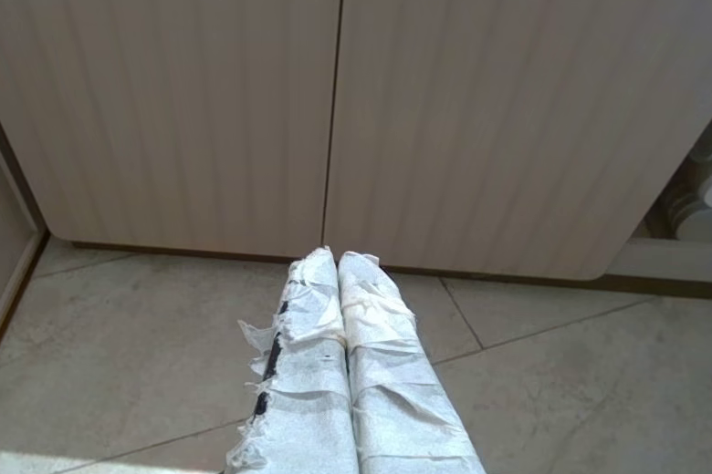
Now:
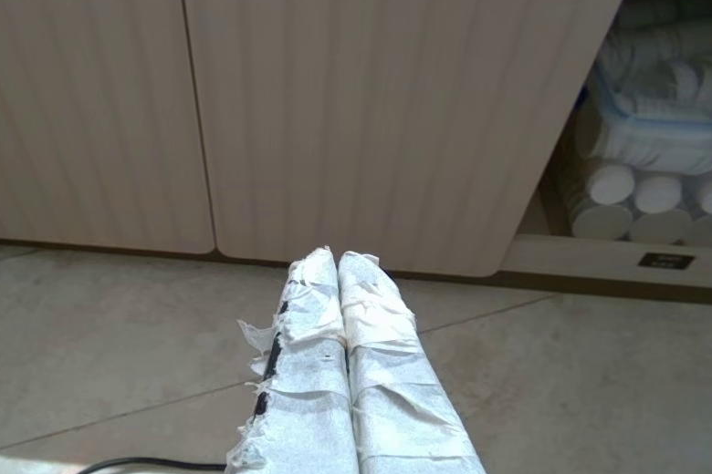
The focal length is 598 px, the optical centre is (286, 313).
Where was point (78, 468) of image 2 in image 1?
out of view
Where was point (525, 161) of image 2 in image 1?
[655, 166]
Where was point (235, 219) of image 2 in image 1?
[346, 223]
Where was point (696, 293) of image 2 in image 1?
out of view
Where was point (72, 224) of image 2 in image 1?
[176, 229]
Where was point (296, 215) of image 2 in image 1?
[409, 219]
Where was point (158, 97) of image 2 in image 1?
[294, 101]
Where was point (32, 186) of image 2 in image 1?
[143, 191]
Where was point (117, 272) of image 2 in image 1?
[214, 276]
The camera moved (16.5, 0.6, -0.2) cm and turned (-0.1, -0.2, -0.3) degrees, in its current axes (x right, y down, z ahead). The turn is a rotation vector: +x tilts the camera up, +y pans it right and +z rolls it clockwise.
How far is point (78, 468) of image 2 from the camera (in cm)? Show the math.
In image 1: out of view, so can't triangulate
Estimated depth ~ 77.9 cm
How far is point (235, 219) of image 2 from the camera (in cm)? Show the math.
In image 1: (346, 223)
Lens distortion: small
Without the rotation = (346, 223) rotated by (0.1, 0.2, 0.3) degrees = (349, 222)
Disparity in x = 349 - 235 = 114 px
Pixels from centre = 349 - 286 = 63 px
Depth = (focal length * move right - pixels from centre * move ahead) / disparity = (598 * 16.5 - 63 * (-0.2)) / 114 = (9867 - (-12.6)) / 114 = 9879.6 / 114 = 86.7 cm
